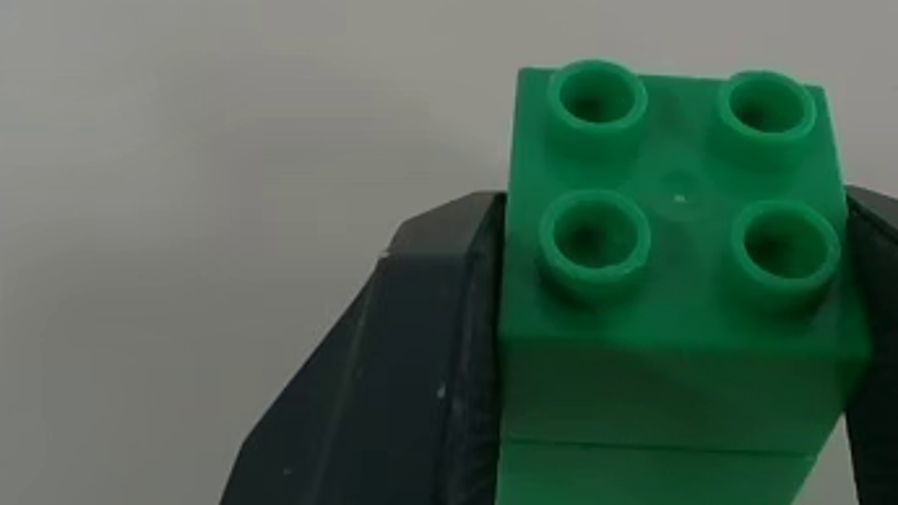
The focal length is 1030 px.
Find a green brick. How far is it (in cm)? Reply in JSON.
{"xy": [672, 290], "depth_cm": 8.6}
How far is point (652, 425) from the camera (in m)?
0.10
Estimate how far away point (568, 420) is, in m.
0.09
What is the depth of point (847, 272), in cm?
8.8
